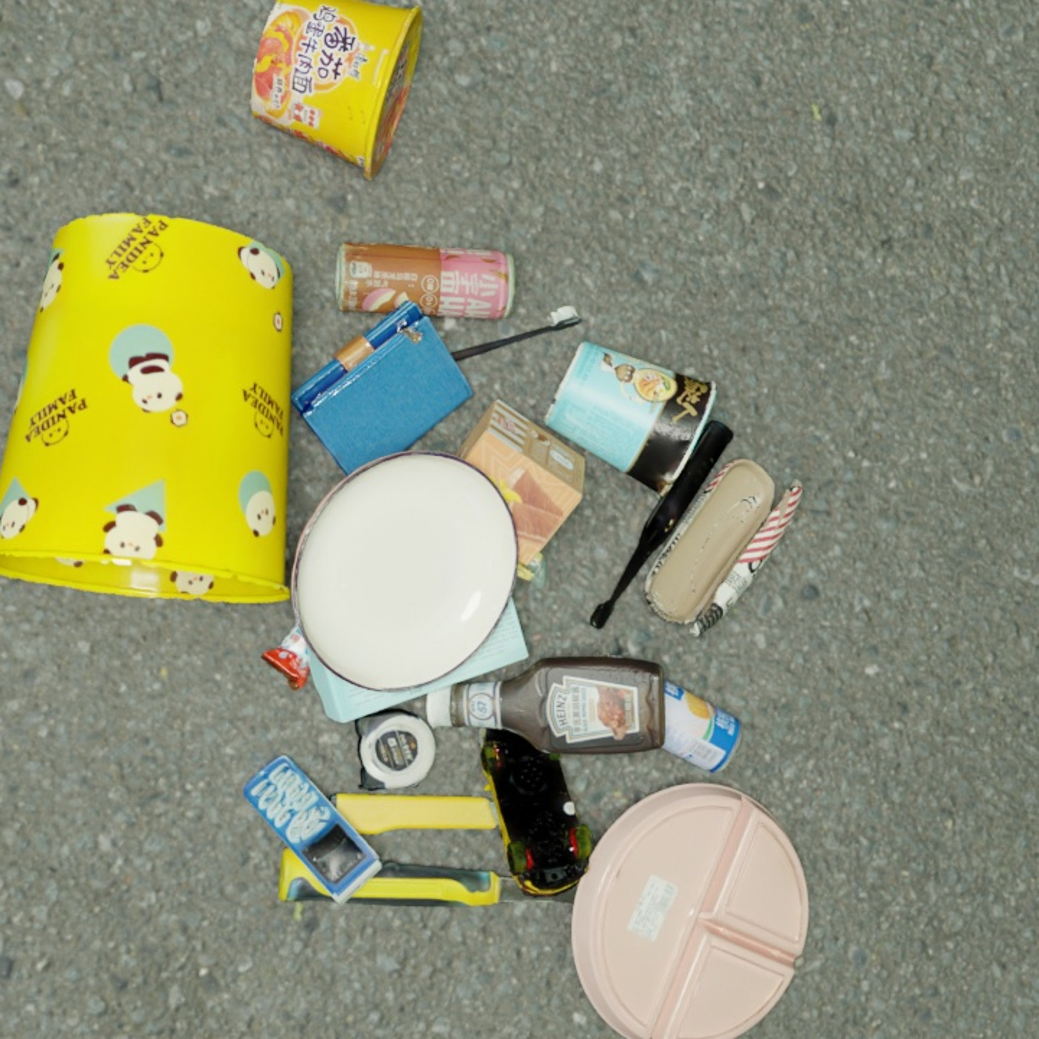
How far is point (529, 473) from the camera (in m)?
1.06
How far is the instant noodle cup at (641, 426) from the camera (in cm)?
112.4
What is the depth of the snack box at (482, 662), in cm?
109.3
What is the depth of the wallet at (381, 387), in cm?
110.3
